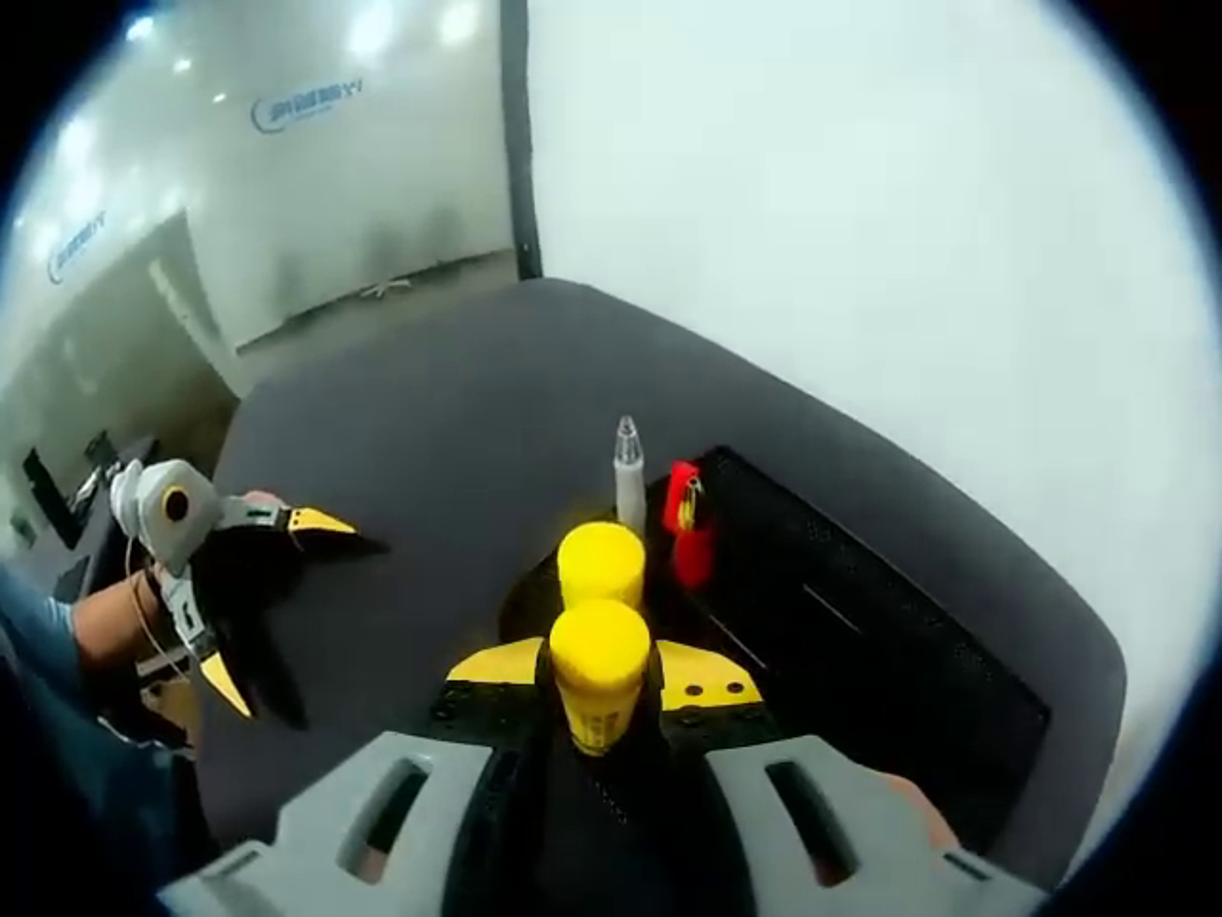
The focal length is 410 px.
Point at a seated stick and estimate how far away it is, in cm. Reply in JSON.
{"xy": [602, 564], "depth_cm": 13.2}
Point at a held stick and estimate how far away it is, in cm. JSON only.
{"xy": [600, 673], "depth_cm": 9.9}
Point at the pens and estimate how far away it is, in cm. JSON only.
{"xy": [684, 516], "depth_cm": 12.8}
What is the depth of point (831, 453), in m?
0.348
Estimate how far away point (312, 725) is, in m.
0.159
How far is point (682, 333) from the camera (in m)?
0.561
